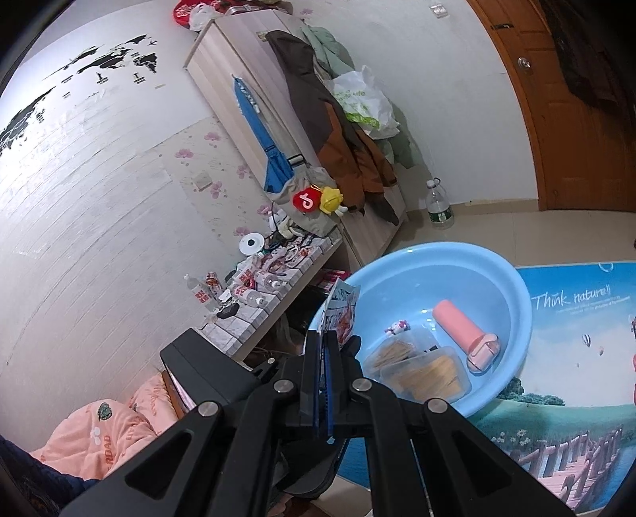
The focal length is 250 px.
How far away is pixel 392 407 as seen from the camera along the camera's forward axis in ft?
0.218

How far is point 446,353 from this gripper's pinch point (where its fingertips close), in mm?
195

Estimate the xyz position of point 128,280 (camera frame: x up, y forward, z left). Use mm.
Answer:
(-42, 850, 848)

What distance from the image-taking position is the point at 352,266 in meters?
1.260

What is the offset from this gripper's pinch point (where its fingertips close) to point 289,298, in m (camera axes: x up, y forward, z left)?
(-0.069, 0.824, 0.112)

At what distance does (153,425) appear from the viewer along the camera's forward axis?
643mm

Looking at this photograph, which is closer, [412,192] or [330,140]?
[330,140]

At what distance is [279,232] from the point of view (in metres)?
1.212

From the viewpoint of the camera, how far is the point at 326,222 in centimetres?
104.6

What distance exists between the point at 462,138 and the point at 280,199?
1.133 m

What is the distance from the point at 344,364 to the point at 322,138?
1.015 m

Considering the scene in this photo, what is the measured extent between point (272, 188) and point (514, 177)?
142.2 centimetres

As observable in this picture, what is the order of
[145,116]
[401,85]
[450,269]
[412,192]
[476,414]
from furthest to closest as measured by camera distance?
[412,192] > [401,85] > [145,116] > [450,269] > [476,414]

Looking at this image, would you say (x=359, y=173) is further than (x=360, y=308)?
Yes

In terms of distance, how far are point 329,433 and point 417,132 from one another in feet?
5.300

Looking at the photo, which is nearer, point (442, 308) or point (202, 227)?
point (442, 308)

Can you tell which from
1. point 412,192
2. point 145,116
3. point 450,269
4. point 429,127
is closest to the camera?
point 450,269

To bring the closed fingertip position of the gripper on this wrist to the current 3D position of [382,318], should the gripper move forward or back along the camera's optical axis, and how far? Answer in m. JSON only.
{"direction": "forward", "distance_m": 0.195}

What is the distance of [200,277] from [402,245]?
1216mm

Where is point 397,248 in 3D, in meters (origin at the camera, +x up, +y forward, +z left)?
(0.152, 1.533, -0.517)

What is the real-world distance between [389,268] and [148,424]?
1.034 meters

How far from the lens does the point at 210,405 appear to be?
6.5 cm

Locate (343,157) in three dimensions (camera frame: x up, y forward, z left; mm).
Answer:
(484, 956, -108)

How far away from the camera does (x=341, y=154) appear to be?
3.109 feet

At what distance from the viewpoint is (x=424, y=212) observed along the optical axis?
5.260 feet

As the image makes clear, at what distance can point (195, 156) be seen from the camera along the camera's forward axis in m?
1.046

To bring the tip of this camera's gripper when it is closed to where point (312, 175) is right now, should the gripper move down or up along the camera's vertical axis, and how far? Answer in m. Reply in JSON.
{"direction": "up", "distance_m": 0.444}
